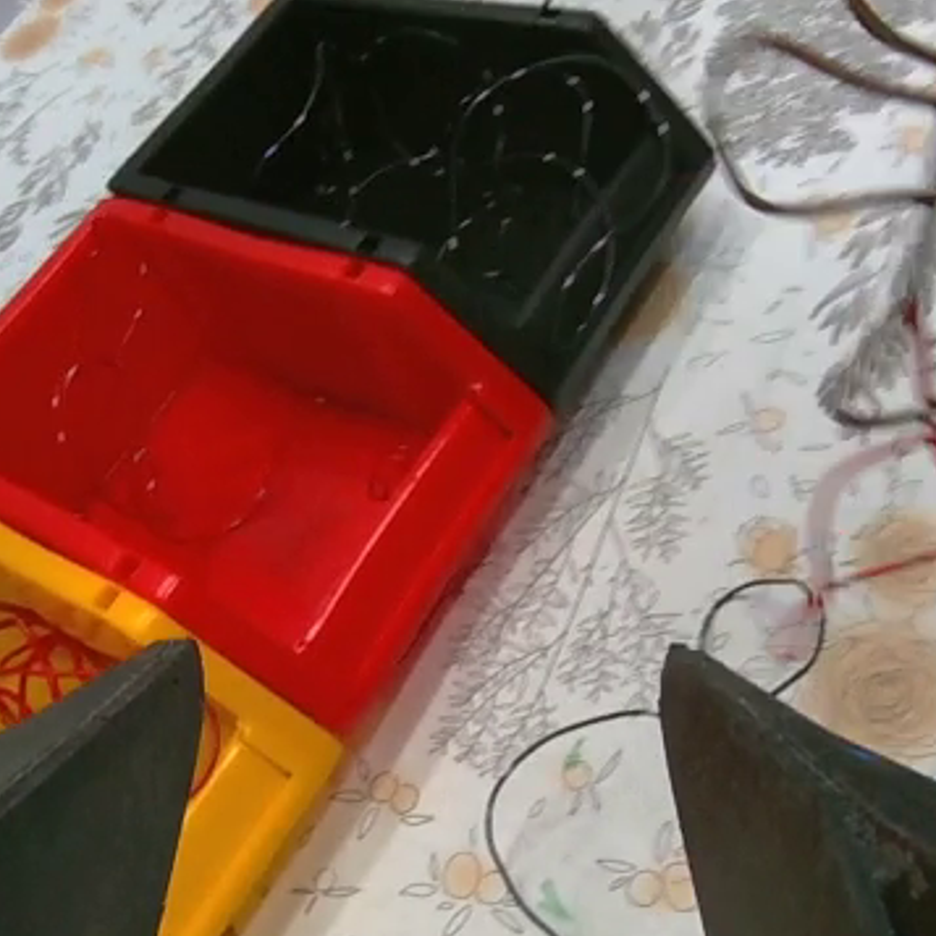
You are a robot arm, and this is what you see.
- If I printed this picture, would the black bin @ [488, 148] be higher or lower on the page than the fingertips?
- Higher.
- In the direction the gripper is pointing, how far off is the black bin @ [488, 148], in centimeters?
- 28.7 centimeters.
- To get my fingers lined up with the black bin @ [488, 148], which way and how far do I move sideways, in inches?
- Right by 0.7 inches.
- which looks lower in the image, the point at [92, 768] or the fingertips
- The point at [92, 768].
